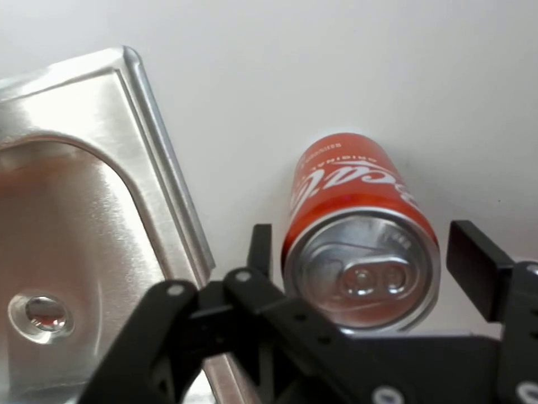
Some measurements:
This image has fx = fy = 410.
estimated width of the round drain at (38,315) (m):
0.046
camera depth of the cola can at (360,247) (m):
0.142
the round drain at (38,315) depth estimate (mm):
290
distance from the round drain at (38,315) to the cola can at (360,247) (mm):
257
